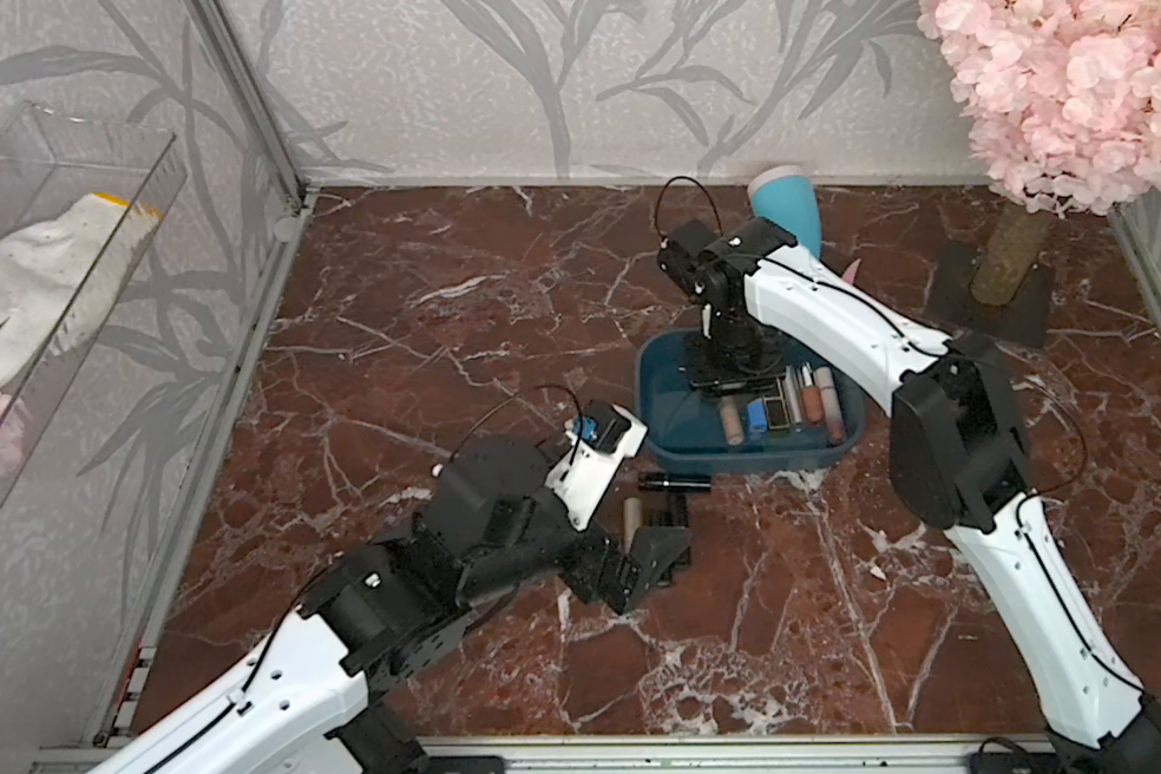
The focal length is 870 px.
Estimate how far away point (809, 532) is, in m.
0.91
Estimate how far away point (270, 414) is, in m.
1.00
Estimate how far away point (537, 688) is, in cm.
81.5
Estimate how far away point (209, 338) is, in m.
1.07
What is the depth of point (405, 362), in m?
1.05
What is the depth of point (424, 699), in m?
0.81
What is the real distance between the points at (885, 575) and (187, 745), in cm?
63.7
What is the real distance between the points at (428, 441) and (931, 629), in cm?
56.8
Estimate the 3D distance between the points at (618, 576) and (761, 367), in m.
0.30
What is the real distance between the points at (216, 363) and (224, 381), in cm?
2.4
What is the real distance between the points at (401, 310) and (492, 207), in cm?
20.3
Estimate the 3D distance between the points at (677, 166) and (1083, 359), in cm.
58.7
